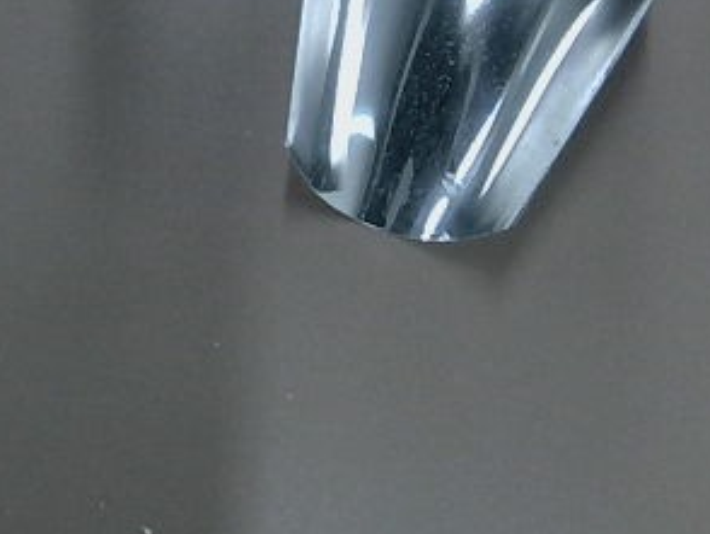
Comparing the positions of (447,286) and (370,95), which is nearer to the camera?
(370,95)

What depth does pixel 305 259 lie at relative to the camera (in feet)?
1.119

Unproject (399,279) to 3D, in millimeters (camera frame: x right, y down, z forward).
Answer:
(13, 3, 342)

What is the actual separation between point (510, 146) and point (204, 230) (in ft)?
0.312

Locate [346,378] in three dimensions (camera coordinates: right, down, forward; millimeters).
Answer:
(-3, 33, 342)

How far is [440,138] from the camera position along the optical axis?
31.9cm

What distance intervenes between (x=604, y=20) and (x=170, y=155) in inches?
5.24

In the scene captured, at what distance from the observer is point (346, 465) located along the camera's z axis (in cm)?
34.3

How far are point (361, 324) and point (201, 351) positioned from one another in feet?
0.161

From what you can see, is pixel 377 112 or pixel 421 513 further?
pixel 421 513

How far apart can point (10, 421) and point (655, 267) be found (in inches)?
7.87

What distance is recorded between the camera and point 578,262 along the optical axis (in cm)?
34.4

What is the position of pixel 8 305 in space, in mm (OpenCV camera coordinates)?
(-106, 12, 338)

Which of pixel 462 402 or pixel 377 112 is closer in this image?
pixel 377 112

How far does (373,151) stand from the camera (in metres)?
0.323

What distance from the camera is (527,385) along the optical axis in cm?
34.4

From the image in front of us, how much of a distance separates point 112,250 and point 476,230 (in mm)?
110

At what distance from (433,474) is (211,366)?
7.4cm

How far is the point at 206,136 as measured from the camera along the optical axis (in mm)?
339

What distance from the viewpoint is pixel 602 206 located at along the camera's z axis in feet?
1.128

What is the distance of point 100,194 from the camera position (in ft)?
1.110
